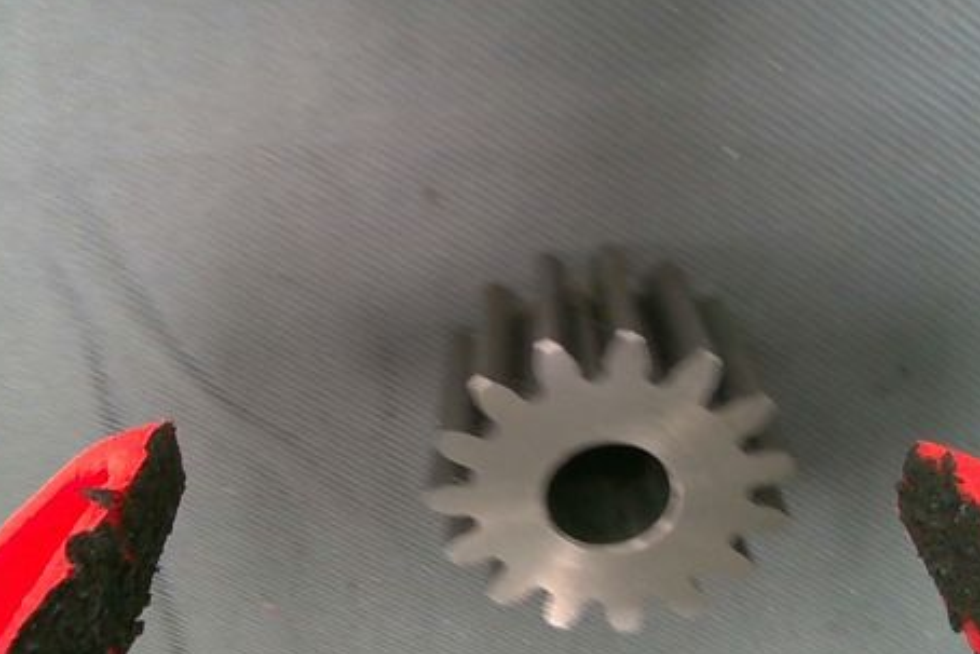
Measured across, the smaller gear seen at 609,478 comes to 4.0 centimeters.
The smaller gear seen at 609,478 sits 10.7 centimeters from the camera.
